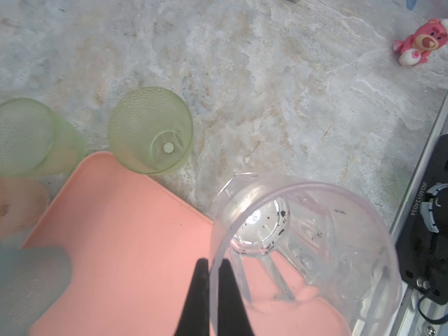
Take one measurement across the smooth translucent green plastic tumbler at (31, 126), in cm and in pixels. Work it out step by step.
Actual span ~ 7.2 cm
Edges: (31, 99), (31, 176)
Apparent span = 176 - 99 = 77 px
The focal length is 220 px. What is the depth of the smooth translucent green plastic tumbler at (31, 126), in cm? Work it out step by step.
Distance = focal length * actual span / apparent span = 220 * 7.2 / 77 = 20.6 cm
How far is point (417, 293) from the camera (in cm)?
27.5
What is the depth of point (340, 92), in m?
0.321
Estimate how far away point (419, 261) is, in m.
0.274
